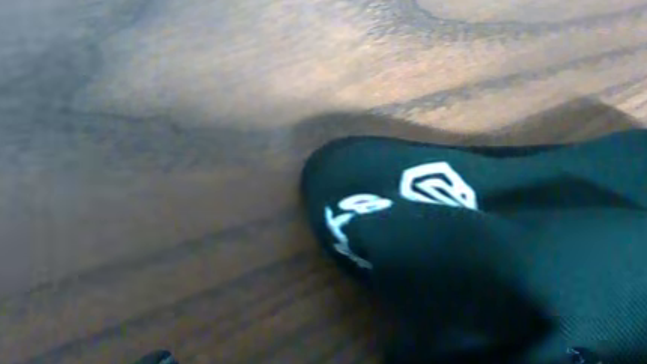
Can you see the small white logo? (Y/N)
Y
Is point [531, 140] out past 29cm from the camera? (Y/N)
N
How much further from the lens than point [599, 328] is point [185, 80]? Report lengths in centimetres. Just the number.
3.2
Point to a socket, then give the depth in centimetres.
no socket visible
